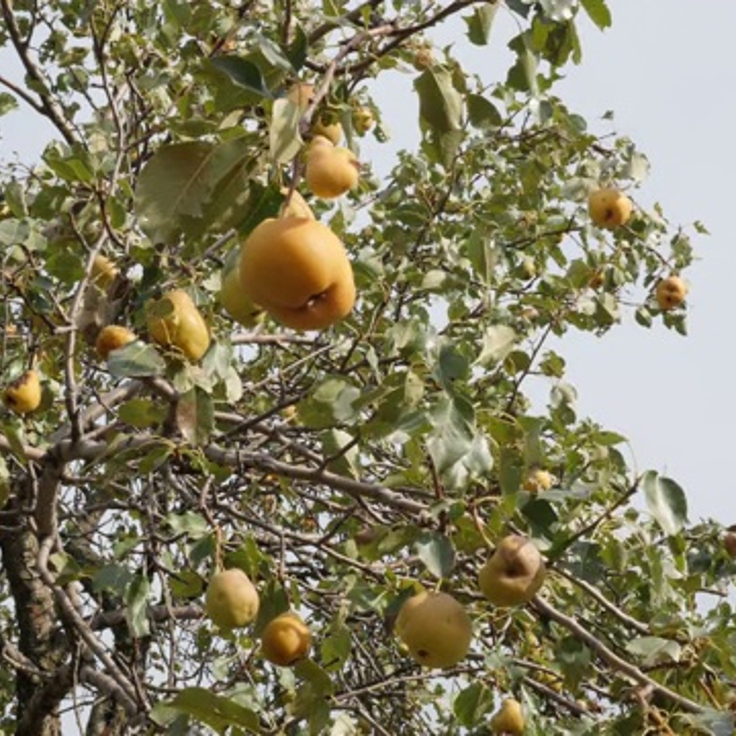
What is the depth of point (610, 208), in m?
4.46
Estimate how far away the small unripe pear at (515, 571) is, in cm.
200.4
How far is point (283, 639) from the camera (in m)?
2.28
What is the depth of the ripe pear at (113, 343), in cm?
274.2
